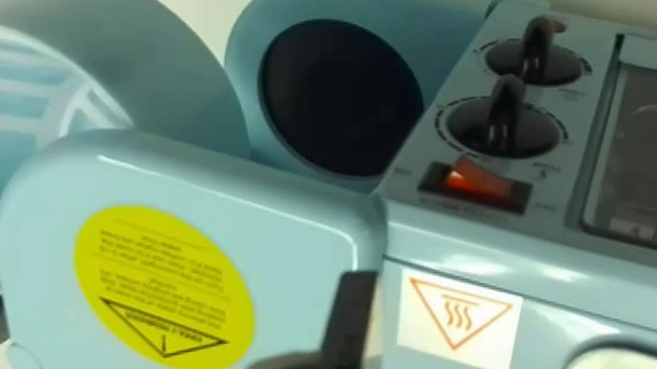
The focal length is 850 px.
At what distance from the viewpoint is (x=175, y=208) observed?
250mm

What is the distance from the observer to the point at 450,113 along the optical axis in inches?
10.90

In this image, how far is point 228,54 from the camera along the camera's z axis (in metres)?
0.436

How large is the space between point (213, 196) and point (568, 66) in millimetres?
145

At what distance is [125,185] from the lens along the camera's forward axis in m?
0.254

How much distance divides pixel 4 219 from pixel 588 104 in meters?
0.197

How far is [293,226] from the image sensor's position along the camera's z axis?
23.6 cm

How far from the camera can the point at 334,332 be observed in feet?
0.437

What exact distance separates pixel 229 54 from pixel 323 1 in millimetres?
59

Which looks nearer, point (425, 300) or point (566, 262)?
point (566, 262)

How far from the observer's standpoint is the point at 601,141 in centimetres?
27.0

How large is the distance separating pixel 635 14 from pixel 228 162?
8.69 inches

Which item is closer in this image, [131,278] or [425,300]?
[425,300]

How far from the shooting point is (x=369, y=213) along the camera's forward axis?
0.233 metres

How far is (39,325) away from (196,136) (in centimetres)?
8.7

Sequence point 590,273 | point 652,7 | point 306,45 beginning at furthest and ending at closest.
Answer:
point 306,45, point 652,7, point 590,273

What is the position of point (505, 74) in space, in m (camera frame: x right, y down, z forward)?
(0.058, -0.036, 0.274)

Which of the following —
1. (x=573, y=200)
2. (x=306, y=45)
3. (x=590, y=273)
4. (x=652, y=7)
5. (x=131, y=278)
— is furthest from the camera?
(x=306, y=45)

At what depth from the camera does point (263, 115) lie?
43.7 cm

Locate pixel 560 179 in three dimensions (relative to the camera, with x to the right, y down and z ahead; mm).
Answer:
(70, -2, 248)

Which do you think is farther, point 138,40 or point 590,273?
point 138,40

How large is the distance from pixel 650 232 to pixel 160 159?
0.141 metres

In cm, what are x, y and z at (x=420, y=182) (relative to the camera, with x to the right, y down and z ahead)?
(2.7, -0.1, 24.2)
